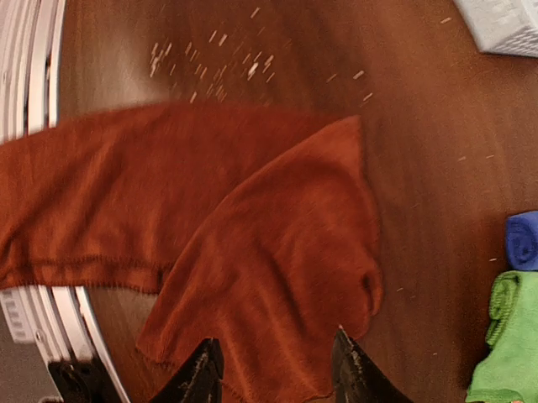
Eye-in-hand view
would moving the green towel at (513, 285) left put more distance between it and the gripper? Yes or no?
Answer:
No.
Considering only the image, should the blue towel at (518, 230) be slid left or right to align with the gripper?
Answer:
Left.
